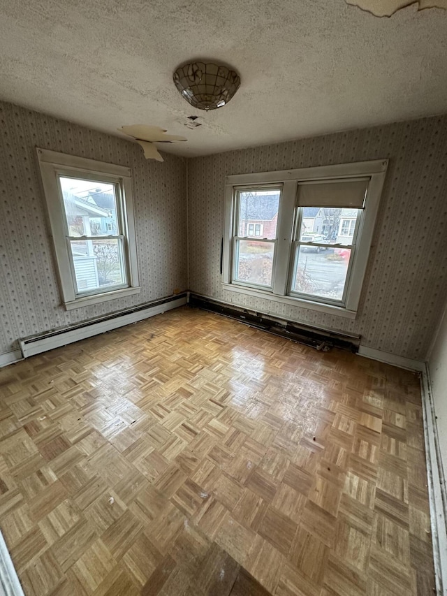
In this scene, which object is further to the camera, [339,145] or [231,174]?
[231,174]

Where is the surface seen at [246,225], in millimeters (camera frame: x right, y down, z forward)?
(328, -1017, 3311)

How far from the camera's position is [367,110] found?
74.7 inches

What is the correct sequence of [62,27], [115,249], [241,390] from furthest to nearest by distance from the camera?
[115,249] → [241,390] → [62,27]

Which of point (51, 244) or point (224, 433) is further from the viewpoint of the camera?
point (51, 244)

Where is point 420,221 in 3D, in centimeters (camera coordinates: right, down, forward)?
(179, -69, 215)

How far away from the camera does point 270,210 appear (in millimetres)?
3061

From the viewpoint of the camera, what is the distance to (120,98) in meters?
1.83

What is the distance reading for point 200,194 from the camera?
359cm

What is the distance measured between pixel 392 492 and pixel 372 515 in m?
0.20

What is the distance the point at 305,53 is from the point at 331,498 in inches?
94.8

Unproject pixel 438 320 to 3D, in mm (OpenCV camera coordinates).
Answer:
(2008, 209, 2211)

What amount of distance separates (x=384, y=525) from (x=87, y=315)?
3.14 metres

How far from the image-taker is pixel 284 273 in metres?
3.04

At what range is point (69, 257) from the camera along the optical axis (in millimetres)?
2586

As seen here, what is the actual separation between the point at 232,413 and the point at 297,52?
7.54 ft

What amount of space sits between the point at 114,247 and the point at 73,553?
279 cm

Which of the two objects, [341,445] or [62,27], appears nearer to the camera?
[62,27]

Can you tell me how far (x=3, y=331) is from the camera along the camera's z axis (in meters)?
2.27

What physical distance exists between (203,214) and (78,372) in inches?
105

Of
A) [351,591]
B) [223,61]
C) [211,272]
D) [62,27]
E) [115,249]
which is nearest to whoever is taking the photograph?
[351,591]

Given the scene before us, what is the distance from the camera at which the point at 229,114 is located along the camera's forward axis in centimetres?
204

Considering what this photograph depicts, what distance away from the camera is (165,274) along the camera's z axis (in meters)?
3.76
